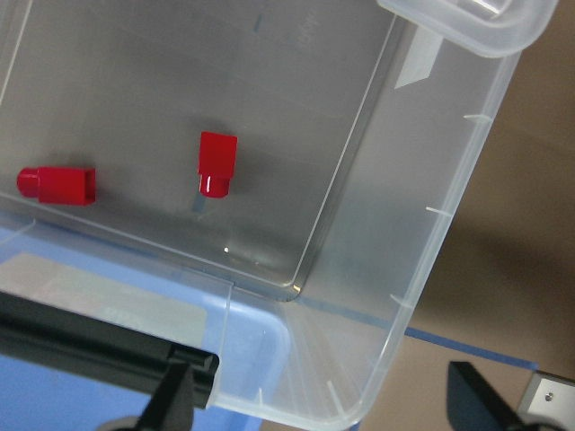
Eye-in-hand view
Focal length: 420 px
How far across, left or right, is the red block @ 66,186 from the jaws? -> left by 19.5cm
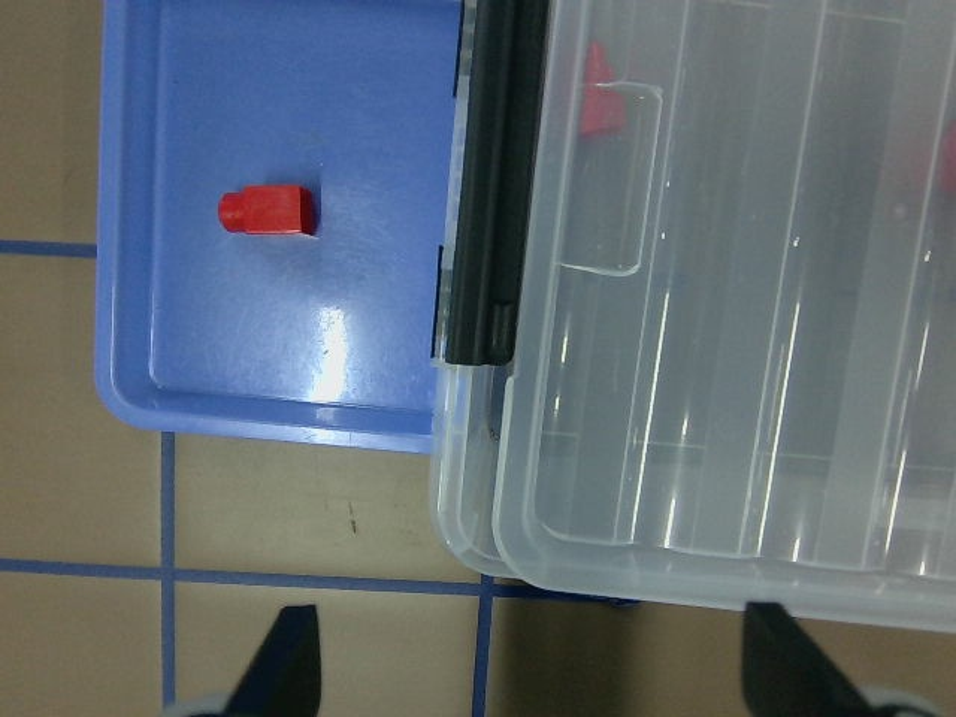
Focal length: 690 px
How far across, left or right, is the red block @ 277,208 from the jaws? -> left by 14.8cm
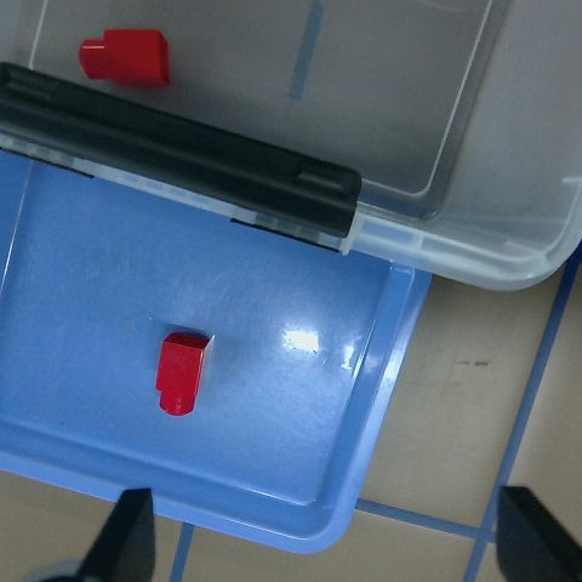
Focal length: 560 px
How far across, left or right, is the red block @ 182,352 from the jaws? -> left by 8.7cm
